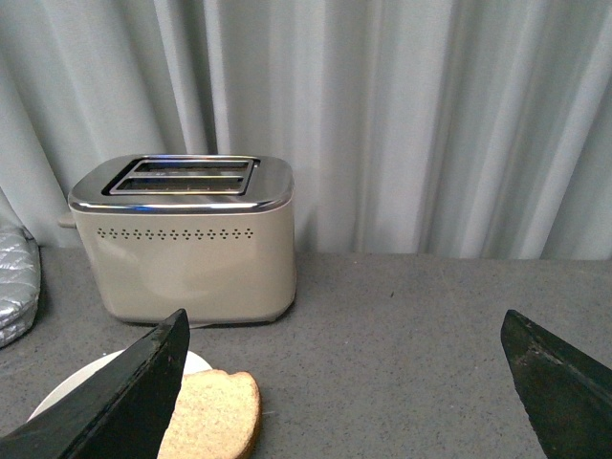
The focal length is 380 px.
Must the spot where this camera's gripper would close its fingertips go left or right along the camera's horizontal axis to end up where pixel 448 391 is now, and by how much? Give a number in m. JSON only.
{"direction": "right", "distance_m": 0.144}

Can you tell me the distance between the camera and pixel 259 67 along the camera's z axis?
0.55m

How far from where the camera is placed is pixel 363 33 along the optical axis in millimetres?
519

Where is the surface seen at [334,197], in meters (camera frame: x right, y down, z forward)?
(0.044, -0.060, 0.617)

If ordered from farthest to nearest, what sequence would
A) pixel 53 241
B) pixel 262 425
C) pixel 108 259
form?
pixel 53 241 > pixel 108 259 > pixel 262 425

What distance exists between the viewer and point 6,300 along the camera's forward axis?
1.524 feet

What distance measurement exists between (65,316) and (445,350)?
0.49 meters

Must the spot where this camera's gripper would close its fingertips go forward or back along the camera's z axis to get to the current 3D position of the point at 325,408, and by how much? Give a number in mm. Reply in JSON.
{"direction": "forward", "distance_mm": 291}

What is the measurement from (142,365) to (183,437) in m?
0.31

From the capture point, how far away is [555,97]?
532 millimetres

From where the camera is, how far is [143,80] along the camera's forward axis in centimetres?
52.9

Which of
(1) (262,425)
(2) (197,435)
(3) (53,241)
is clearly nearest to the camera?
(2) (197,435)

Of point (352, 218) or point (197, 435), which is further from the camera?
point (352, 218)

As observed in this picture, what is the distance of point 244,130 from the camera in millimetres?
582

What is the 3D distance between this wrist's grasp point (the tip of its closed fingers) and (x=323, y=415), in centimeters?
32.6

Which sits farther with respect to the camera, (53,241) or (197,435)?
(53,241)

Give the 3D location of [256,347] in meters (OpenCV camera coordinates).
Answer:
(-0.061, 0.138, 0.463)

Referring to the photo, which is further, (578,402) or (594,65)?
(594,65)

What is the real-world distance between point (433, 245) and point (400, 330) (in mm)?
242

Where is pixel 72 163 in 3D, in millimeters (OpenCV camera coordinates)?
(-378, -113, 609)

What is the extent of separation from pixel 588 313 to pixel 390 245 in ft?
0.96

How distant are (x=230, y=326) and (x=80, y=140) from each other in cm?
37.7

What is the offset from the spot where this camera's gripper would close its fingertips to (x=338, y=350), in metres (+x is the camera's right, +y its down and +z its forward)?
(0.031, 0.117, 0.357)

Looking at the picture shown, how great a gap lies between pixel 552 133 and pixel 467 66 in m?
0.16

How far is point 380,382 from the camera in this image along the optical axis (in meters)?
0.42

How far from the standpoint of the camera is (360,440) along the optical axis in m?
0.36

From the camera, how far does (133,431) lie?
7.3 cm
